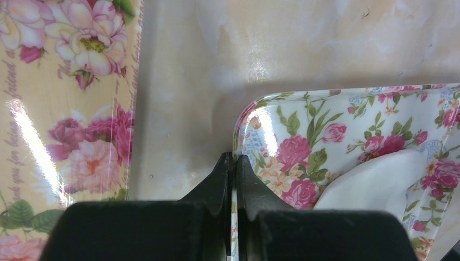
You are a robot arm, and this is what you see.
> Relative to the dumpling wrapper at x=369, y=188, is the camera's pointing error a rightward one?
no
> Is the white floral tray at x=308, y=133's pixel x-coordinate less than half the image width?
no
